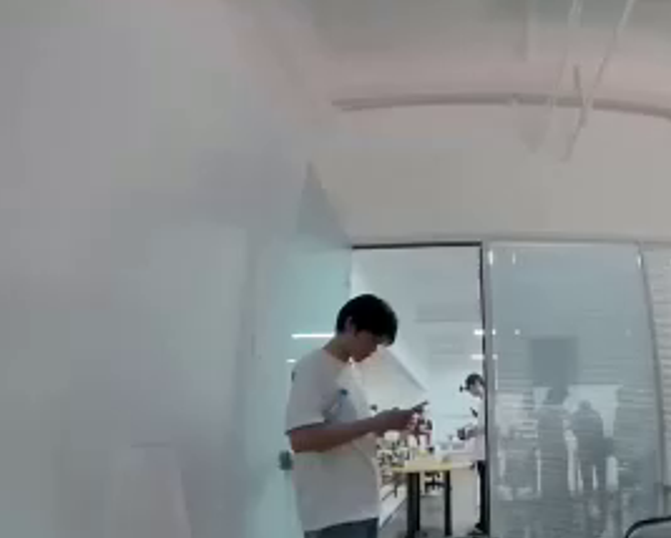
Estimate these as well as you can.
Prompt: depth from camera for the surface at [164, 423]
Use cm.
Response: 103.0 centimetres

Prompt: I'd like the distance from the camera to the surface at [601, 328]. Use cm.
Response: 191.9 centimetres

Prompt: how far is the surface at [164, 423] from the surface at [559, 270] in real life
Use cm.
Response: 222.8 centimetres

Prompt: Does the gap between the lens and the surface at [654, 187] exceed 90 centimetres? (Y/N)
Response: Y

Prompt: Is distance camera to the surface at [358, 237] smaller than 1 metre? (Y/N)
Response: N

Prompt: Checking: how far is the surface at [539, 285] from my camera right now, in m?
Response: 2.140 metres

